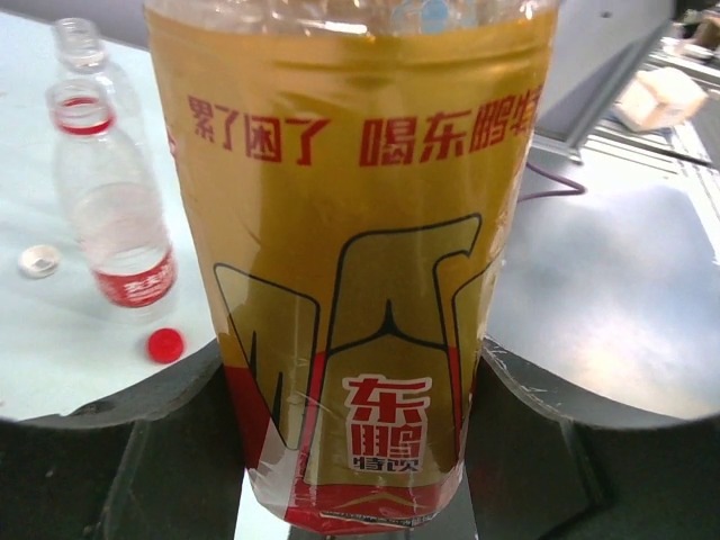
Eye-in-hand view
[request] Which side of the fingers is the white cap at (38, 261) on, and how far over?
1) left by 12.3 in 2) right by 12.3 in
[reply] 1)
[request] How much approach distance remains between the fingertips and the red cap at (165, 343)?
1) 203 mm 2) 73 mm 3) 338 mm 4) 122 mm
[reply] 4)
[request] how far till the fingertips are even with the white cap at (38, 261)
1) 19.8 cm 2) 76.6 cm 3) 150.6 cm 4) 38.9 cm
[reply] 1)
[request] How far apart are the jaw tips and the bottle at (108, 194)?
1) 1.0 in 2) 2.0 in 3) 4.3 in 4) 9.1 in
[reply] 4)
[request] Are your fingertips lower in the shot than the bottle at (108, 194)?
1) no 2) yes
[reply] 2)
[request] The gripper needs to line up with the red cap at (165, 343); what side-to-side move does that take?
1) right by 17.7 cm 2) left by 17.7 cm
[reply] 2)
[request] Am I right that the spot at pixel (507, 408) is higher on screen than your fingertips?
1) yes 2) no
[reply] 2)
